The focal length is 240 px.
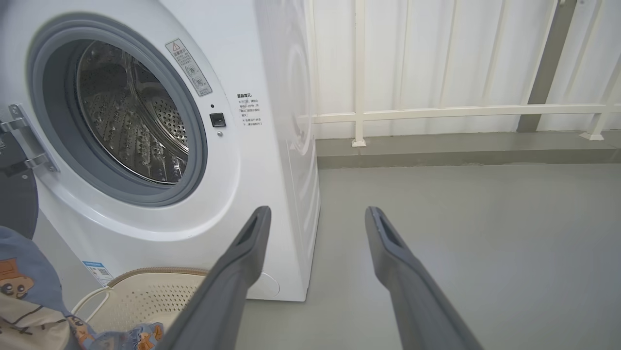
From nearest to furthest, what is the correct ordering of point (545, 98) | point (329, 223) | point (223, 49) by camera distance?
point (223, 49) < point (329, 223) < point (545, 98)

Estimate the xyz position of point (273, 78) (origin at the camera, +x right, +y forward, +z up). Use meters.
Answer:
(-0.049, 0.342, 0.138)

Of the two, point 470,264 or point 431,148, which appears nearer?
point 470,264

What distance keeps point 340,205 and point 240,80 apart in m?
0.661

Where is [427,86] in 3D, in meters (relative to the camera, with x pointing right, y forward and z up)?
(0.536, 1.070, 0.396)

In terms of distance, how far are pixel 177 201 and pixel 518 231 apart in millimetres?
906

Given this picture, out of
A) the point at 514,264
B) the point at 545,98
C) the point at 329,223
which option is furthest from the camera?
the point at 545,98

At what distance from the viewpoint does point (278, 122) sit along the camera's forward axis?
0.361m

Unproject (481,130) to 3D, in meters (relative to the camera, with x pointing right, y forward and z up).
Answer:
(0.870, 1.187, 0.226)

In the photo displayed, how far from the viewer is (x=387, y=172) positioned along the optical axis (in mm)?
1084

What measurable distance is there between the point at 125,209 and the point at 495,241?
92.9 cm

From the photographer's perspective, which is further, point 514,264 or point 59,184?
point 514,264

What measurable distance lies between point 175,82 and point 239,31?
129 millimetres

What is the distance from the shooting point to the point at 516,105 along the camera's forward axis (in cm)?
105.6

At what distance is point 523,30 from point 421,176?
715 millimetres

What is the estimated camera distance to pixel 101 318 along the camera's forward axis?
0.474 metres

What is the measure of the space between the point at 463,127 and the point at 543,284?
855mm

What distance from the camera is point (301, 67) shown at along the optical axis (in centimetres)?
53.9

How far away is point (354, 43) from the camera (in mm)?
1002

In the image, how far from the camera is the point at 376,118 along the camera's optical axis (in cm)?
111.7

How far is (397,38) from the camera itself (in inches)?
39.26

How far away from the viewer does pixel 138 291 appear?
0.542 metres

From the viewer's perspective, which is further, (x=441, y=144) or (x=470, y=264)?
(x=441, y=144)
